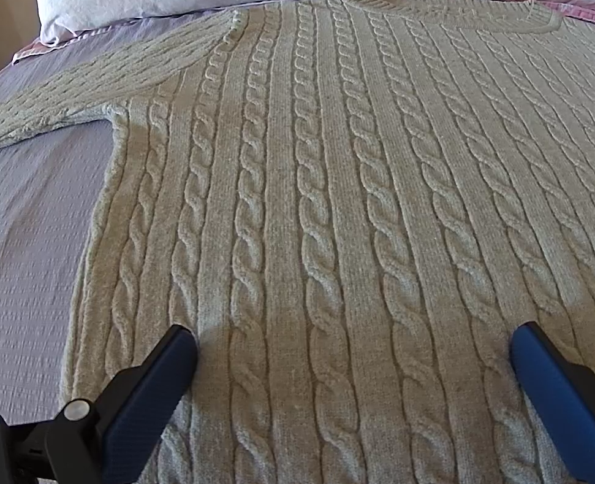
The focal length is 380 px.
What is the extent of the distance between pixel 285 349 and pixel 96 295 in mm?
77

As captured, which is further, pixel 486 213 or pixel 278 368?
pixel 486 213

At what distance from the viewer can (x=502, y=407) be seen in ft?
0.30

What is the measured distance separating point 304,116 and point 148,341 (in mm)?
122

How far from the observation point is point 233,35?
0.787 ft

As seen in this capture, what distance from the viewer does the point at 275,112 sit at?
0.590ft

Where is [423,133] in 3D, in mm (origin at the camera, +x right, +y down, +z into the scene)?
(57, -50, 161)

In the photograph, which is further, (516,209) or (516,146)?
(516,146)

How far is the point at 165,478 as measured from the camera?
0.09m

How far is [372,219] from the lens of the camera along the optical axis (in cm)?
13.6

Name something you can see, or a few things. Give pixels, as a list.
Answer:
- beige cable-knit sweater [358, 169]

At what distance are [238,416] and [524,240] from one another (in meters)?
0.12

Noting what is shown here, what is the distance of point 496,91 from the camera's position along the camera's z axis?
0.586ft

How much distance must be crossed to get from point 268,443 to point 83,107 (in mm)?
235

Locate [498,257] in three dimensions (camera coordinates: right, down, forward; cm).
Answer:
(7.1, 0.6, 12.0)

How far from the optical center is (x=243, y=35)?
0.787 feet

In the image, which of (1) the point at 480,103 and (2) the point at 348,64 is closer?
(1) the point at 480,103

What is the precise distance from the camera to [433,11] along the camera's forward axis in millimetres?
255
